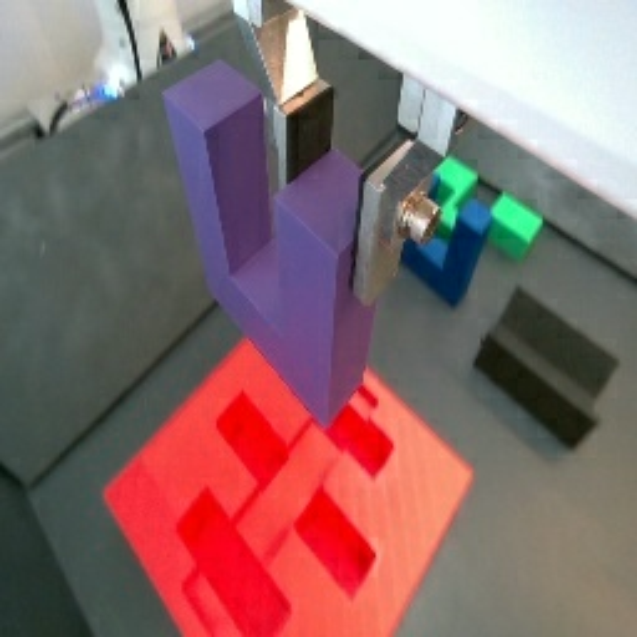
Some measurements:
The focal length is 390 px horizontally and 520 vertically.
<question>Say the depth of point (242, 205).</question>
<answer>~0.192 m</answer>
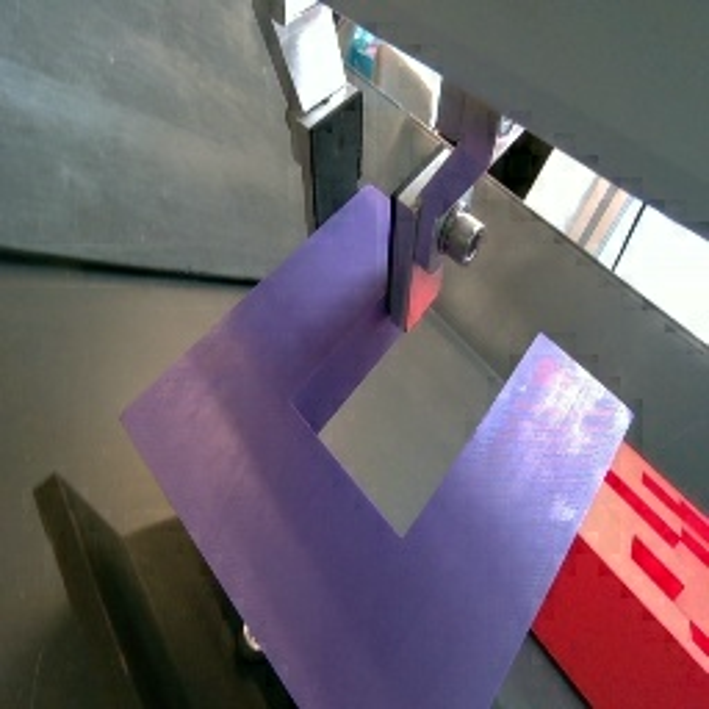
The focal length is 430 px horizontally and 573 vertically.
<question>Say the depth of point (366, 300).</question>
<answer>~0.185 m</answer>
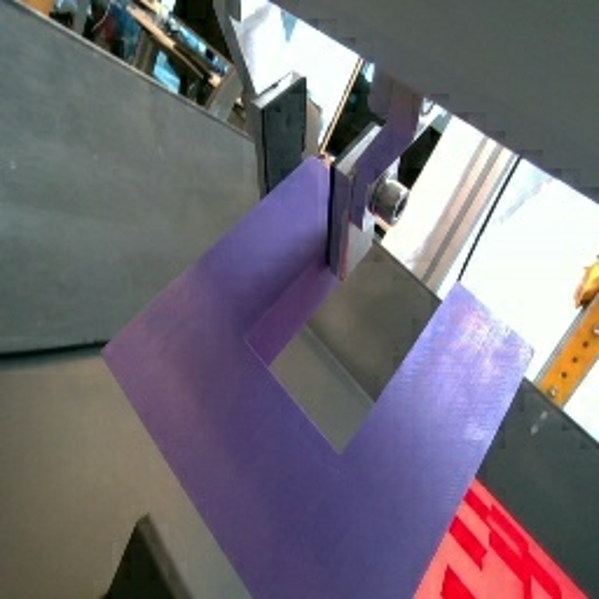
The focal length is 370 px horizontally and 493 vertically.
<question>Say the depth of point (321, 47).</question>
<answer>~2.335 m</answer>
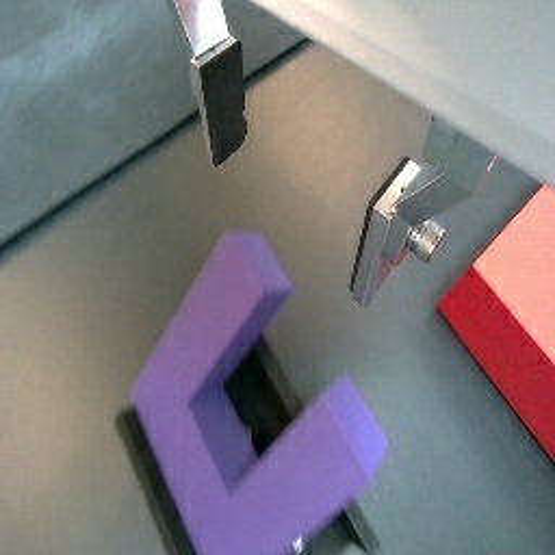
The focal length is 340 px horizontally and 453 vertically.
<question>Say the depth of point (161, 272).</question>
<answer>~0.253 m</answer>
